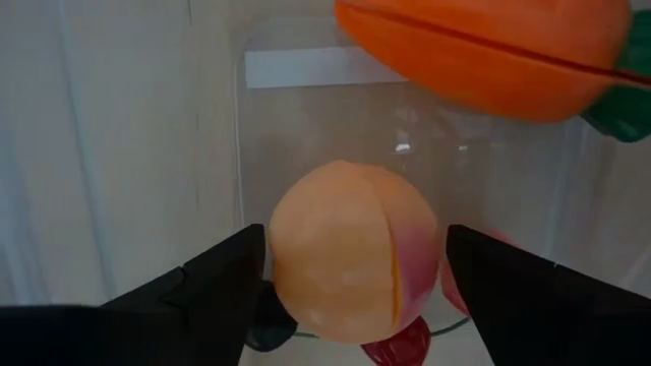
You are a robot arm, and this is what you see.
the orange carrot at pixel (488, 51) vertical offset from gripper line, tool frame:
5.9 cm up.
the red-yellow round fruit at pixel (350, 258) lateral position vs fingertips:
0.4 cm to the left.
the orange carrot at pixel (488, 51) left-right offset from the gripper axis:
2.8 cm to the right.
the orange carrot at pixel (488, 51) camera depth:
7.7 cm.
